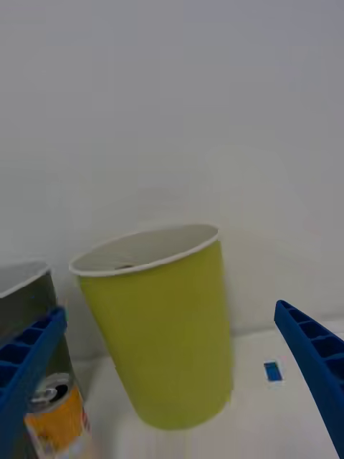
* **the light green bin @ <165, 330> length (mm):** 284
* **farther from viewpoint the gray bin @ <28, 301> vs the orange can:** gray bin
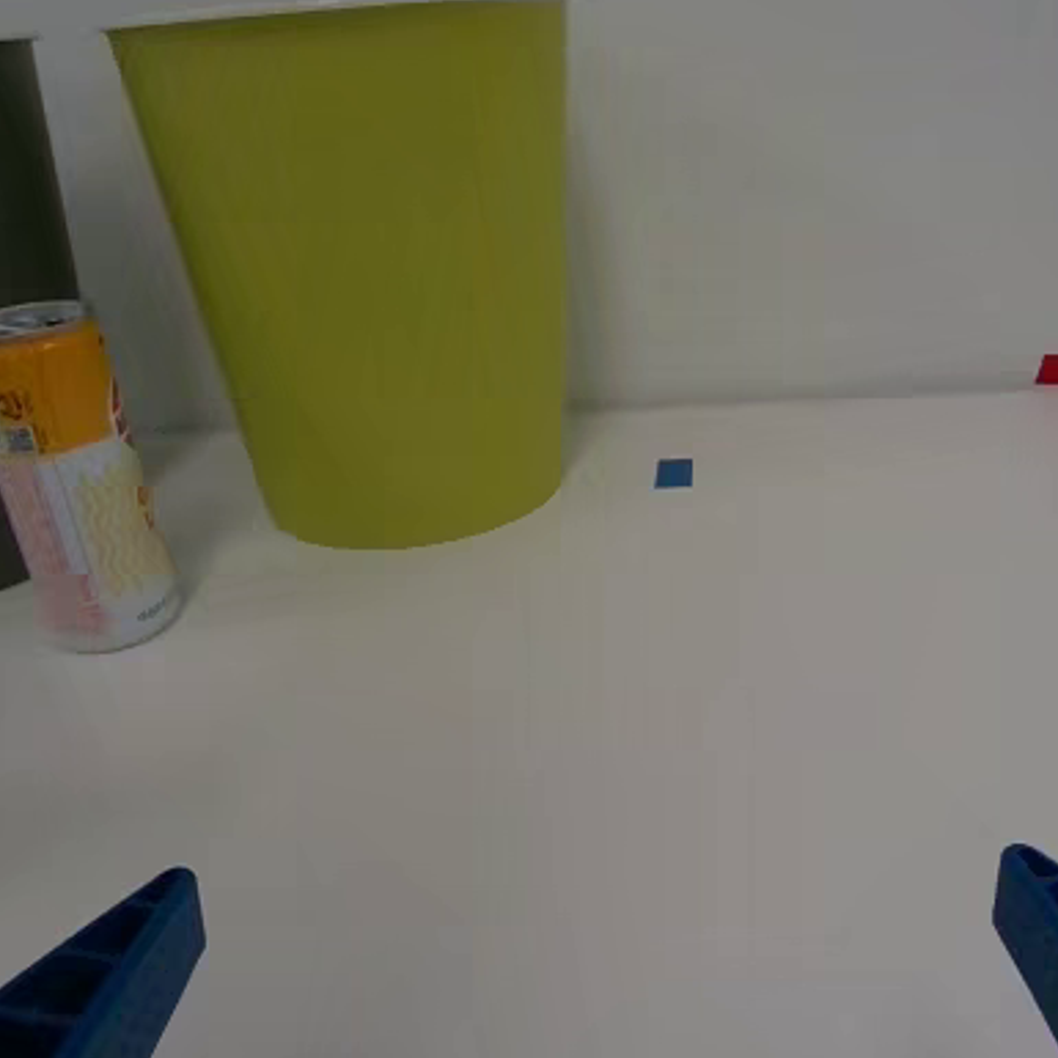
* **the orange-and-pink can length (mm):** 140
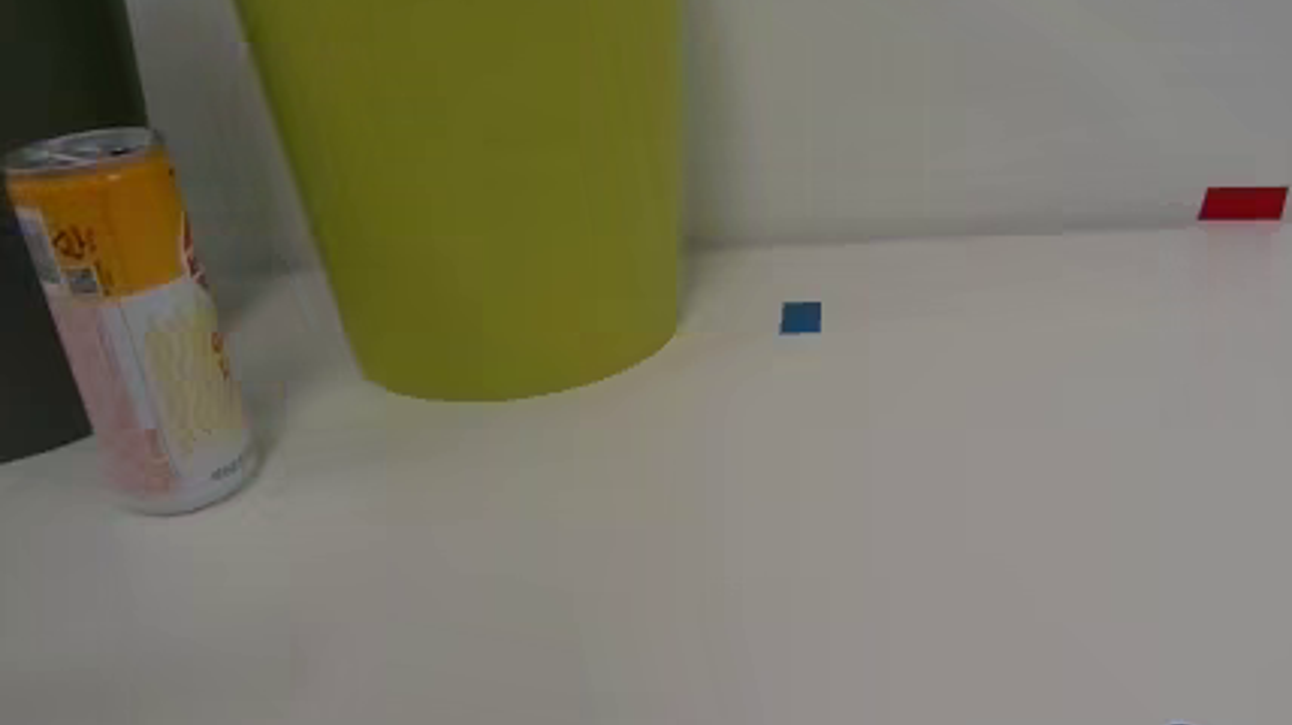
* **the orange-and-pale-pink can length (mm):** 140
